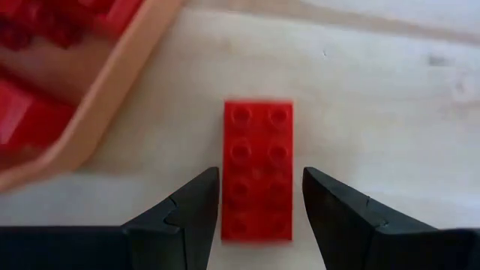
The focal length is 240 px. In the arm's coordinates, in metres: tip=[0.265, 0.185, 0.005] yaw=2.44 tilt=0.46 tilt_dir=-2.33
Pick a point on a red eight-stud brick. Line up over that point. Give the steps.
Red eight-stud brick: pixel (258, 172)
Spot straight below the gripper: (263, 179)
Gap right in the image: about -0.003 m
Gap up in the image: about 0.003 m
Image right, in the arm's axes = (cos(yaw), sin(yaw)) = (cos(2.44), sin(2.44)) = (-0.764, 0.645)
Image up, in the arm's axes = (-sin(yaw), cos(yaw)) = (-0.645, -0.764)
Move = gap right * image right + gap up * image up = -0.003 * (-0.764, 0.645) + 0.003 * (-0.645, -0.764) = (0.000, -0.004) m
Target = tip + move = (0.265, 0.185) + (0.000, -0.004) = (0.265, 0.181) m
Length of the move = sqrt(0.000^2 + (-0.004)^2) = 0.004 m
Lined up to begin with (within 0.02 m)? 0.004 < 0.02, so yes
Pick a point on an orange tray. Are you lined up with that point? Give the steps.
Orange tray: pixel (112, 97)
Spot straight below the gripper: (263, 179)
Gap right in the image: about -0.068 m
Gap up in the image: about 0.037 m
Image right, in the arm's axes = (cos(yaw), sin(yaw)) = (cos(2.44), sin(2.44)) = (-0.764, 0.645)
Image up, in the arm's axes = (-sin(yaw), cos(yaw)) = (-0.645, -0.764)
Move = gap right * image right + gap up * image up = -0.068 * (-0.764, 0.645) + 0.037 * (-0.645, -0.764) = (0.028, -0.072) m
Target = tip + move = (0.265, 0.185) + (0.028, -0.072) = (0.293, 0.113) m
Length of the move = sqrt(0.028^2 + (-0.072)^2) = 0.077 m
Lined up (within 0.02 m)? 0.077 >= 0.02, so no
